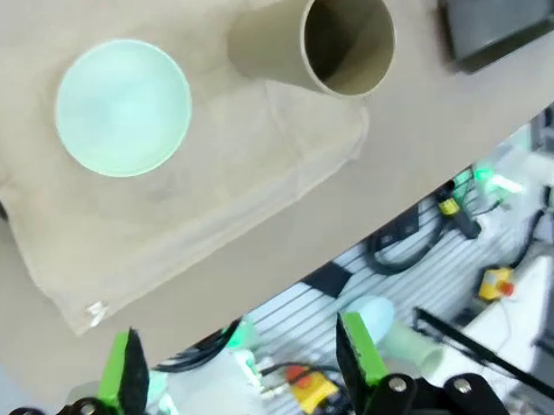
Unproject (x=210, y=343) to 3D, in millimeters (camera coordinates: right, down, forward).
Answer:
(-104, 214, 638)

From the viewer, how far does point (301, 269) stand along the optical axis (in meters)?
0.546

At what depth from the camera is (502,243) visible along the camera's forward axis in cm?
104.4

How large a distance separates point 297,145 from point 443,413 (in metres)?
0.387

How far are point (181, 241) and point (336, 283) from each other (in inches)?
15.48

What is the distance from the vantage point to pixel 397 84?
523 millimetres

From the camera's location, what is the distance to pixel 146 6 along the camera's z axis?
35.1 centimetres

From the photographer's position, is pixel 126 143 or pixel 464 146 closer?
pixel 126 143

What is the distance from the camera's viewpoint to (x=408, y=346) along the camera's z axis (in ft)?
2.527

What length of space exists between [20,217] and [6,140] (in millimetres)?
73

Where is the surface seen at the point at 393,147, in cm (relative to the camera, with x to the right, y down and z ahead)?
(15.8, -8.0, 55.4)

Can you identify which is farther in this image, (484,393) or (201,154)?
(201,154)

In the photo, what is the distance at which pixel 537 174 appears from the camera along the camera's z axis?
2.653 ft

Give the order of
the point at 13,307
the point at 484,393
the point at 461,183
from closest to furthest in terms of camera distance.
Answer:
the point at 484,393
the point at 13,307
the point at 461,183

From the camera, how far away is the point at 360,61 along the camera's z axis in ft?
1.081

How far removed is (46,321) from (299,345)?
1.654ft

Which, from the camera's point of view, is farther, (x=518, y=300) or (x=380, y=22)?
(x=518, y=300)

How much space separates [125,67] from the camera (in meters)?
0.338

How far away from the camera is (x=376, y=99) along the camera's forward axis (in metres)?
0.515

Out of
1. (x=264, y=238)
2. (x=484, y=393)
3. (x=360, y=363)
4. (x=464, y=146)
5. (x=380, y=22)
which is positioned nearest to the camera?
(x=484, y=393)

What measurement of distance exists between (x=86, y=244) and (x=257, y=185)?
0.617 ft

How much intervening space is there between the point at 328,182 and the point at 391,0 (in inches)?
9.75

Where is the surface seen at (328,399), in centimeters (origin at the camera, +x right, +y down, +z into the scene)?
(9.9, 37.2, 76.1)
